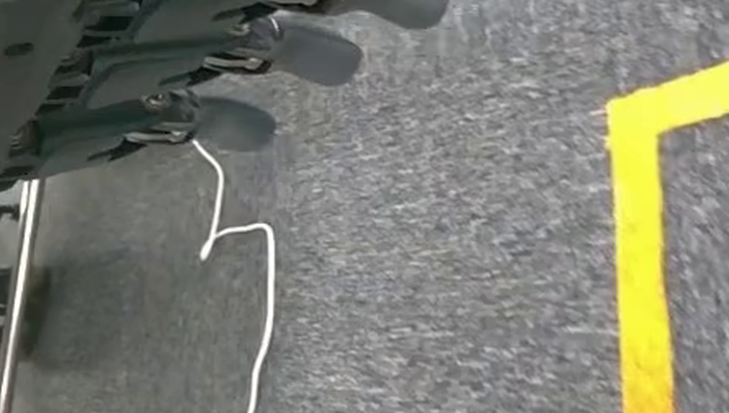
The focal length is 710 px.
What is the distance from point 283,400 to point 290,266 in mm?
168

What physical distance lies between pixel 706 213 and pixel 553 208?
0.448 feet

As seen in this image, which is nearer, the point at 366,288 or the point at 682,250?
the point at 682,250

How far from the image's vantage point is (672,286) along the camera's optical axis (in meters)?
0.57

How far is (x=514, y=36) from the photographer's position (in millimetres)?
740

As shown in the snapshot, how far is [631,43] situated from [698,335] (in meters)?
0.26

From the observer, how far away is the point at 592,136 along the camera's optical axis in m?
0.65

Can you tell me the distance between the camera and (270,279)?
931 millimetres

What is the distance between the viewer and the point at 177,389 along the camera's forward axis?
103.8 cm

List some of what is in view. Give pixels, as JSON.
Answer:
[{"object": "white cord", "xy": [257, 373]}]

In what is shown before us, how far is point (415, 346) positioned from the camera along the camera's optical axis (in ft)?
2.44

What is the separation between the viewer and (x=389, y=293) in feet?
2.58

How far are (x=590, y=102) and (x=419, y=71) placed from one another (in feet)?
0.74

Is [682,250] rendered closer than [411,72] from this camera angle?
Yes

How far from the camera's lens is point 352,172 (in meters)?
0.87

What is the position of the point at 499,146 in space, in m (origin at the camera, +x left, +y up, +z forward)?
(-0.136, 0.061, 0.724)

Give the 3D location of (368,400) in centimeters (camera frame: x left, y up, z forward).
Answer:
(-0.4, -21.4, 77.4)
